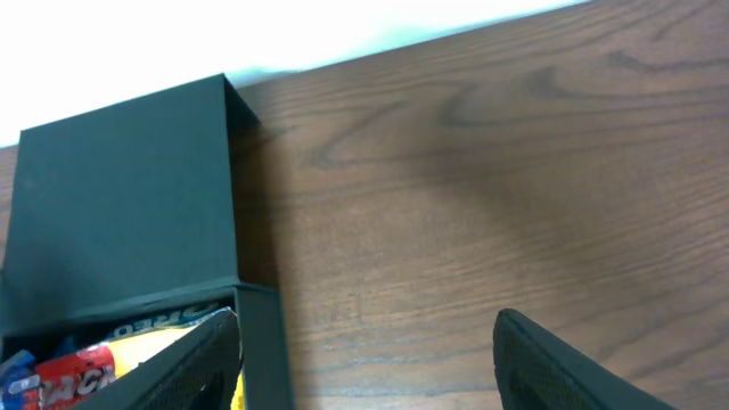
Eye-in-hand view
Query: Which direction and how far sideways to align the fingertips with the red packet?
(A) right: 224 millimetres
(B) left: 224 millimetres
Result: (B)
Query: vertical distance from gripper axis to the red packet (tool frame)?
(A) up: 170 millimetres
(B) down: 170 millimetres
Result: (B)
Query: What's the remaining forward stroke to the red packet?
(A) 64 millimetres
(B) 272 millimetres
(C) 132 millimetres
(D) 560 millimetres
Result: (C)
